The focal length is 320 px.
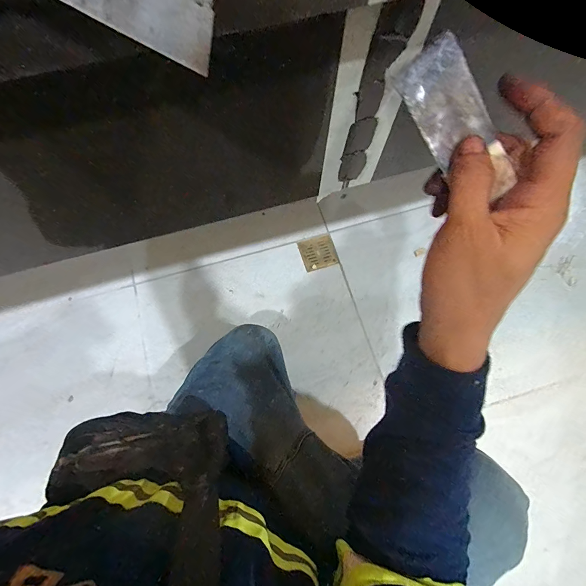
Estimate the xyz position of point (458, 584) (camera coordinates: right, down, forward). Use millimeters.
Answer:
(132, 231, 252)

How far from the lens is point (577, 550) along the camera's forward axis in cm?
76.0

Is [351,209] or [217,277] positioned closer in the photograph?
[217,277]

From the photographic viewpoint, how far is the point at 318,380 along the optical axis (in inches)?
33.88

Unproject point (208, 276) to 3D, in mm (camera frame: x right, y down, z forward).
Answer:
(-251, -50, 944)

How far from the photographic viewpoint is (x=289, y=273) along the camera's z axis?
0.95 meters

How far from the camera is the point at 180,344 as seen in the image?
0.89 metres

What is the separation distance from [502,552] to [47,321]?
1.08 metres

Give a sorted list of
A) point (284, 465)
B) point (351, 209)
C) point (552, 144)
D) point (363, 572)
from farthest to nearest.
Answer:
point (351, 209) > point (284, 465) > point (363, 572) > point (552, 144)

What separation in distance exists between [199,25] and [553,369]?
1097 millimetres

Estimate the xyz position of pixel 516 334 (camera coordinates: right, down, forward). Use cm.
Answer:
(64.9, 11.9, 92.4)

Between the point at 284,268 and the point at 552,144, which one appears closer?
the point at 552,144

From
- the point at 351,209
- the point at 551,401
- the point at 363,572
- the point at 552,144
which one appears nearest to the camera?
the point at 552,144

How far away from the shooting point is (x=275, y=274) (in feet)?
3.13

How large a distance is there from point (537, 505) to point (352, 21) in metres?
1.09

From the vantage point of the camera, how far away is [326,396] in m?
0.85

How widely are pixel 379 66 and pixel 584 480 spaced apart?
3.624 ft

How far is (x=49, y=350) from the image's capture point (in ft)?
2.87

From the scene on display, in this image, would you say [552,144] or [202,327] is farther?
[202,327]

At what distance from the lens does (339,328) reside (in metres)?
0.90

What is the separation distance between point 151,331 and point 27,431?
0.40 meters

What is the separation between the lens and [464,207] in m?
0.18
